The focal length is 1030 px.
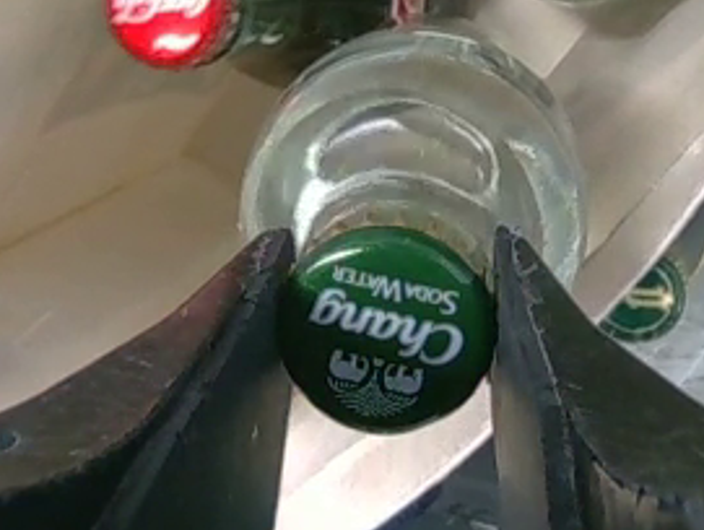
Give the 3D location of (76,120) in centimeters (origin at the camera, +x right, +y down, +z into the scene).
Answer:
(-9.3, -5.0, 35.2)

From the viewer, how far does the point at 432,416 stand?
85 mm

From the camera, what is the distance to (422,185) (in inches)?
5.74

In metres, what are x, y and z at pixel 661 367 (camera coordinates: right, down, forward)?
(0.137, 0.045, 0.452)

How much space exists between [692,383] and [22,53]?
0.312m

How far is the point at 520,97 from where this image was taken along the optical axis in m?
0.170

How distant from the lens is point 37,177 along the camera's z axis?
0.349 meters

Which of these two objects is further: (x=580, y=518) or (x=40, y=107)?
(x=40, y=107)

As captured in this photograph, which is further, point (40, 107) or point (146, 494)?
point (40, 107)

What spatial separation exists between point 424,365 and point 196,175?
0.363 m

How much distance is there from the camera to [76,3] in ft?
0.973

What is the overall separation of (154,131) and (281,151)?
0.869 feet

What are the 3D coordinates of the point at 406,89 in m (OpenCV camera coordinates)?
(0.009, -0.029, 0.164)

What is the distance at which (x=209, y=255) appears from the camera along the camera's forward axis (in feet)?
1.274

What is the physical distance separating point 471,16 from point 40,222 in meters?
0.191

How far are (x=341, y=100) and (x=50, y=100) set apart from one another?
7.42 inches

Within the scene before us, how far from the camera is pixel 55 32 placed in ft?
0.983

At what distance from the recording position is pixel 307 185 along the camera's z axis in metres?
0.159

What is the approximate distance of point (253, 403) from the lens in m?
0.088

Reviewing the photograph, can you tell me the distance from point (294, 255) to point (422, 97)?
0.139 ft
